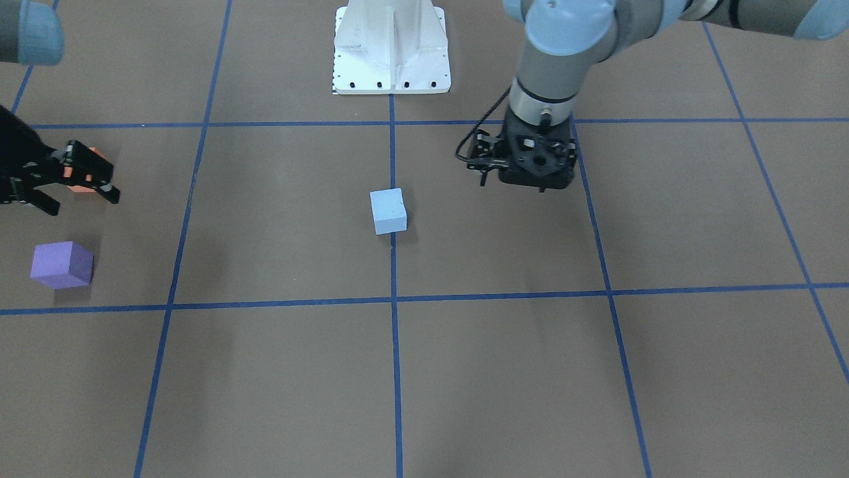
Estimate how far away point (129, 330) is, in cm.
78.8
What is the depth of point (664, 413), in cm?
77.6
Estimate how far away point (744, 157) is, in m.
1.007
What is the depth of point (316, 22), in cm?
111.3
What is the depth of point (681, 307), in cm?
85.1
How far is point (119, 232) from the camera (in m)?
0.859
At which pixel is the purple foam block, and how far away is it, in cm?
(65, 264), 77.2 cm
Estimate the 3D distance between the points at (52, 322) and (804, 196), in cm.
146.4
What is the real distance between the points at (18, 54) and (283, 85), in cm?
52.5
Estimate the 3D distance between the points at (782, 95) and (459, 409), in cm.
105.4
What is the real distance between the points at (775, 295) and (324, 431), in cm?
86.5
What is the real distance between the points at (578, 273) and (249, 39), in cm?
90.5
